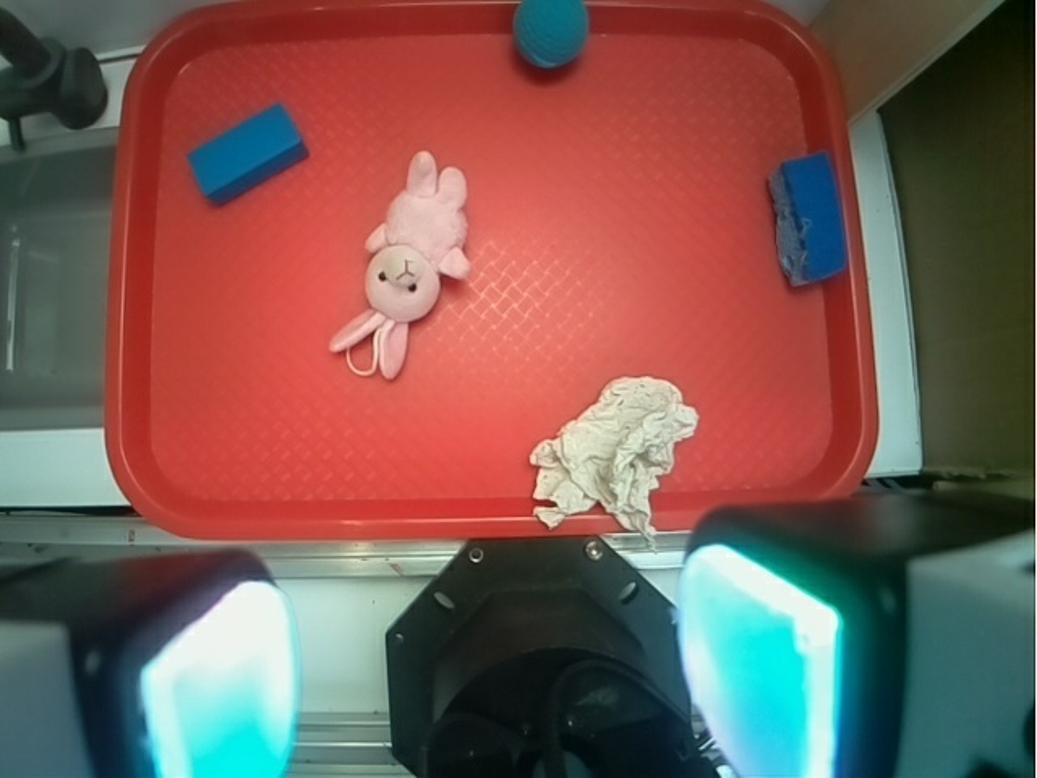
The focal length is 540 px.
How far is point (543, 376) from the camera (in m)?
0.28
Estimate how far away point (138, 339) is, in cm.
27.4
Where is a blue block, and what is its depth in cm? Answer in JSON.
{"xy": [247, 153], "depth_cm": 27.5}
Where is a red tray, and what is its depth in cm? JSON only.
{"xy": [486, 487], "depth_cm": 27.9}
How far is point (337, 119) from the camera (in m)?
0.29
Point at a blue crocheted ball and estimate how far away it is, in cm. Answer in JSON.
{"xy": [551, 31], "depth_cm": 27.0}
